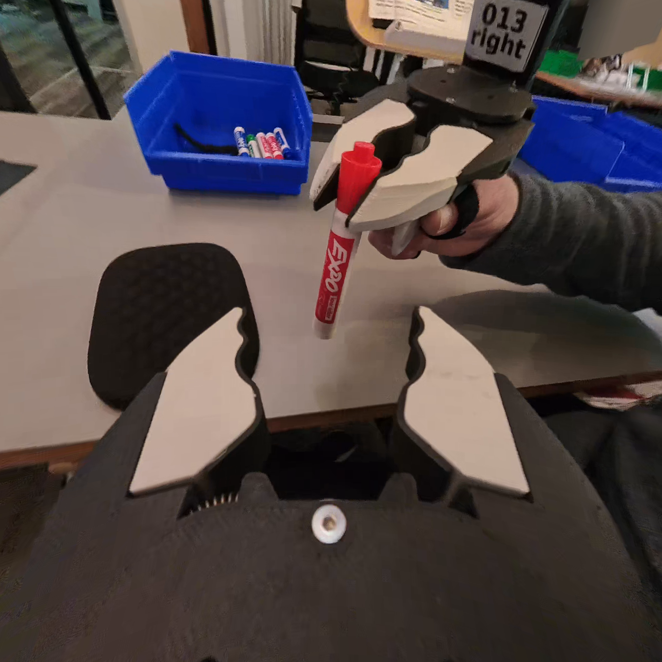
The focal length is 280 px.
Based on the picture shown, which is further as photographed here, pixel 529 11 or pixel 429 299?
pixel 429 299

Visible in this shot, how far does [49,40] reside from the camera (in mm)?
3351

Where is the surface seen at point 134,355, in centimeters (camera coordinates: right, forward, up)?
(-14.9, 21.1, -1.8)

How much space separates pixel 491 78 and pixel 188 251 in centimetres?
28.5

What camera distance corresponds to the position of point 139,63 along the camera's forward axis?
2.979 meters

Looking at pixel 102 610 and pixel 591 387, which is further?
pixel 591 387

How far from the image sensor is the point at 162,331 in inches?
8.93

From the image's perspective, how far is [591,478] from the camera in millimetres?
219

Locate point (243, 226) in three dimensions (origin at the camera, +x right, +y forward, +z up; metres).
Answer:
(-0.114, 0.363, 0.137)

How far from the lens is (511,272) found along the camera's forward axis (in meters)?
0.259

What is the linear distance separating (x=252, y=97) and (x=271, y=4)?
13.557ft

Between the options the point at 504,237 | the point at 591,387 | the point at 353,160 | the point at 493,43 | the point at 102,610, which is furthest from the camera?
the point at 591,387

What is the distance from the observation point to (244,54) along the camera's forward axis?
9.962ft

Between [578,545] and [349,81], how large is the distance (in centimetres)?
232.4

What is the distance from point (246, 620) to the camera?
0.039 metres

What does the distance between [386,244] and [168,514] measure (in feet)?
0.686

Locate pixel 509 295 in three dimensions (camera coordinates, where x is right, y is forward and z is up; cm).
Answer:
(22.0, 34.2, 4.4)

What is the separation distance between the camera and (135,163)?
0.426 metres

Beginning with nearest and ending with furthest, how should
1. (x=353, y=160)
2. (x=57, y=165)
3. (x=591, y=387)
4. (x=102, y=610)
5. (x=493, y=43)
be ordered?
(x=102, y=610) < (x=353, y=160) < (x=493, y=43) < (x=591, y=387) < (x=57, y=165)

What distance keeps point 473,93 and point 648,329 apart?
0.374 meters

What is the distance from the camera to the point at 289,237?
1.183ft

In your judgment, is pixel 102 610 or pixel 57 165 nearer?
pixel 102 610

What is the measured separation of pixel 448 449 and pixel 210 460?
0.055 meters
